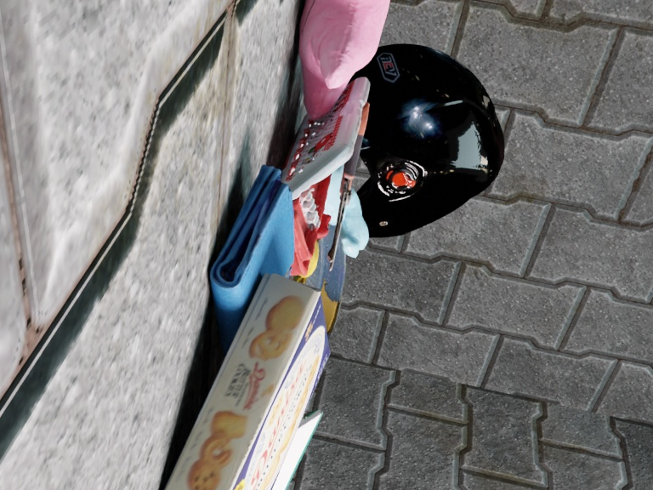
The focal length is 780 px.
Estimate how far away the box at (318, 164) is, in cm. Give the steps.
Edge pixels: (354, 78), (299, 276)
True size ≈ 19.6 cm
Size in pixels = √((354 − 299)² + (276 − 78)²) = 205 px
Depth = focal length × true size ÷ size in pixels = 780 × 19.6 ÷ 205 = 74.6 cm
